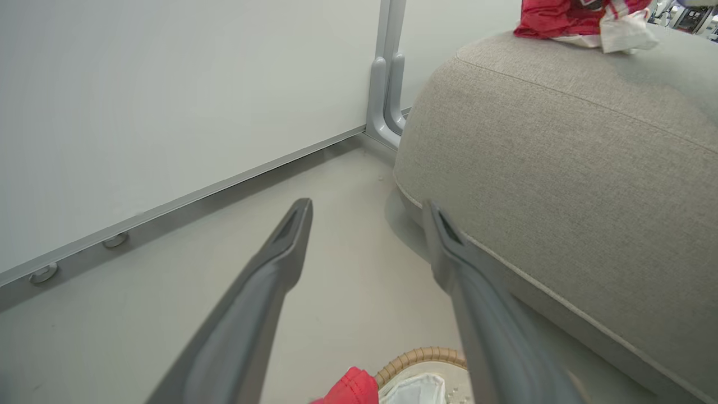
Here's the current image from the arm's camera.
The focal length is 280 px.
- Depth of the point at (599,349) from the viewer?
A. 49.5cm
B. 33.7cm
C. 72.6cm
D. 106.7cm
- B.
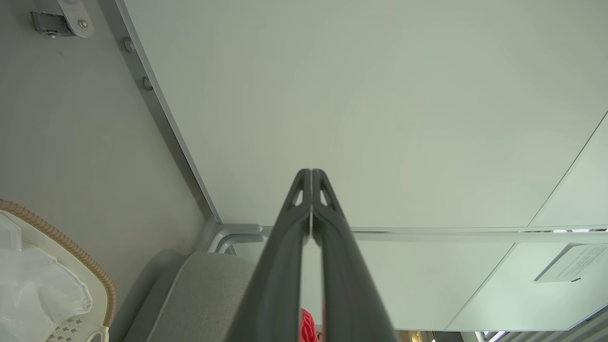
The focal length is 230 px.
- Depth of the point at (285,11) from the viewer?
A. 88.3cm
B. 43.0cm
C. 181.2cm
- B.
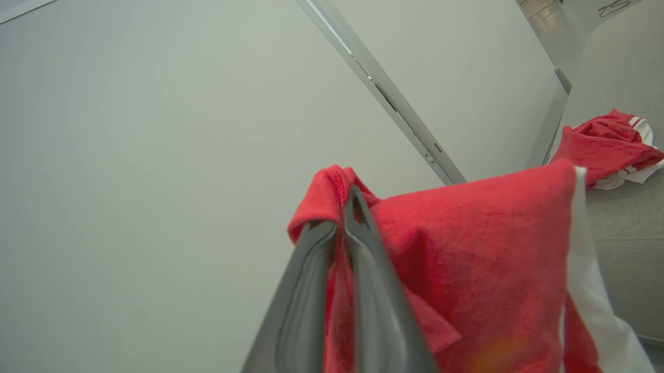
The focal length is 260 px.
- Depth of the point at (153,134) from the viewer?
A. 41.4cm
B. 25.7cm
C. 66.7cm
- A.
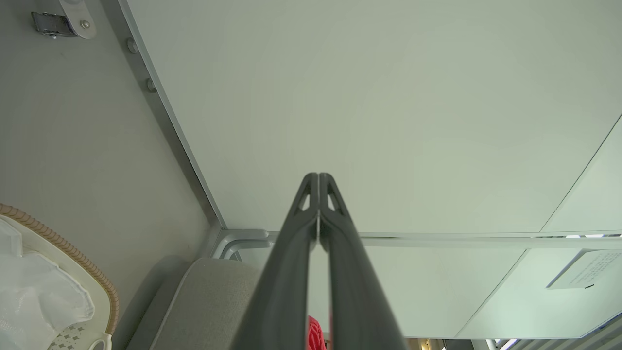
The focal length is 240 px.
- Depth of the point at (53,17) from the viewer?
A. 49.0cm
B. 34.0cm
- B.
